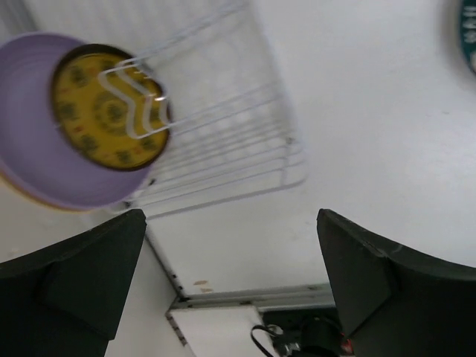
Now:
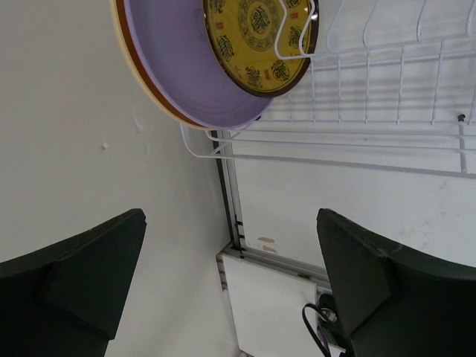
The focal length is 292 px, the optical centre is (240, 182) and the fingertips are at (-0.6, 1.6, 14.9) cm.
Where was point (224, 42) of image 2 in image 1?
[87, 140]
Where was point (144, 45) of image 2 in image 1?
[13, 165]
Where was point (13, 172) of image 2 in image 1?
out of view
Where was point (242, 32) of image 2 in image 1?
[100, 127]
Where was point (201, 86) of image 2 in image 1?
[80, 178]
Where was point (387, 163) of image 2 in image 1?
[260, 188]
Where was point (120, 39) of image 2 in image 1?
out of view
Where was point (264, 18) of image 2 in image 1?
[117, 111]
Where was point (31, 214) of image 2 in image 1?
out of view
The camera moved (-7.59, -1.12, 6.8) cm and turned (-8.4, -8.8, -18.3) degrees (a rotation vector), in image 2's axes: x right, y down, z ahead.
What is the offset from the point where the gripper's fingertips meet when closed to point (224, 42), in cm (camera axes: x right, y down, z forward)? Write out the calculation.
Same point in image 1: (87, 140)
Lens distortion: small
With the camera's turn undone = (87, 140) rotated by (8.4, 8.8, 18.3) degrees = (161, 61)
Disparity in x = 161 - 224 = -63 px
Pixels from centre = 161 - 240 = -79 px
Depth = (focal length * move right - pixels from centre * move ahead) / disparity = (292 * (-7.59) - (-79) * 6.8) / (-63) = (-2216.28 - (-537.2)) / (-63) = -1679.08 / (-63) = 26.7 cm
Right of the camera = (x - centre x) * depth / focal length = (224 - 240) * 26.7 / 292 = -1.5 cm
Down from the camera = (y - centre y) * depth / focal length = (42 - 182) * 26.7 / 292 = -12.8 cm
From the fingertips = (right, down, depth) - fingertips = (-1.5, -12.8, 26.7) - (-0.6, 1.6, 14.9) = (-0.9, -14.4, 11.8) cm
Between the fingers? no
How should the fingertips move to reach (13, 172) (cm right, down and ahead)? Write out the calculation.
Same point in image 1: out of view, so can't triangulate
Estimated depth: about 28.6 cm
Right of the camera: about -22.6 cm
Down from the camera: about -1.0 cm
From the fingertips = (right, down, depth) - fingertips = (-22.6, -1.0, 28.6) - (-0.6, 1.6, 14.9) = (-22.0, -2.6, 13.7) cm
Between the fingers? no
